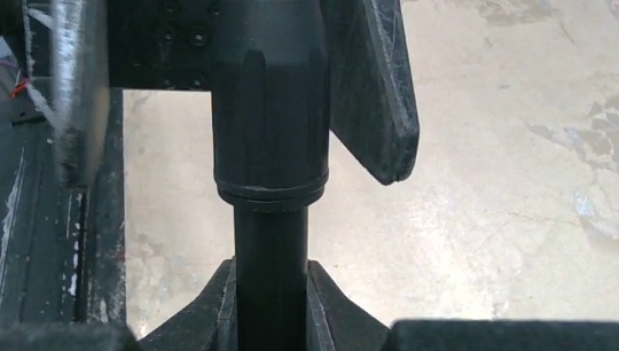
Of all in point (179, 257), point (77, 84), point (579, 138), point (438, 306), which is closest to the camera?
point (77, 84)

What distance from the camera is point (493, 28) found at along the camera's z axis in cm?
54.0

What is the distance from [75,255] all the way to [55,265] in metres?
0.017

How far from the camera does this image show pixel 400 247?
15.17 inches

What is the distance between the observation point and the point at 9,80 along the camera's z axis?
0.537 meters

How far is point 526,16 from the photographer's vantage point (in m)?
0.547

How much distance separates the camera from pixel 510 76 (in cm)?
49.1

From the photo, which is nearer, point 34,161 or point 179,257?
point 179,257

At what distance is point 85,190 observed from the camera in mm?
453

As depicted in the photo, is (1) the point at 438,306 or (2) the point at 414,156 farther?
(1) the point at 438,306

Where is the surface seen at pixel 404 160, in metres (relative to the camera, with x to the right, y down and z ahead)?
(0.019, -0.003, 0.102)

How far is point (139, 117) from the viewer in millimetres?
507

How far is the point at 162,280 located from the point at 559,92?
15.41 inches

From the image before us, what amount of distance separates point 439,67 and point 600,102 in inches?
5.76

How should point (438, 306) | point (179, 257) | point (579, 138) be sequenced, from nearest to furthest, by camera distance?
1. point (438, 306)
2. point (179, 257)
3. point (579, 138)

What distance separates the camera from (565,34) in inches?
20.48

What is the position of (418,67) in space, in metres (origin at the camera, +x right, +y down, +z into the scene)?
(0.112, -0.111, 0.512)

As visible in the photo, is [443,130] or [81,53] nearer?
[81,53]

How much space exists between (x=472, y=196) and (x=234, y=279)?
325 millimetres

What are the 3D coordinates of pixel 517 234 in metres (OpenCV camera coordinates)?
(0.155, 0.044, 0.383)

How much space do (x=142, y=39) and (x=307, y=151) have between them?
4.9 cm

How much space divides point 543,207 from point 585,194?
35 millimetres

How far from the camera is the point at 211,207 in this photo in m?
0.426
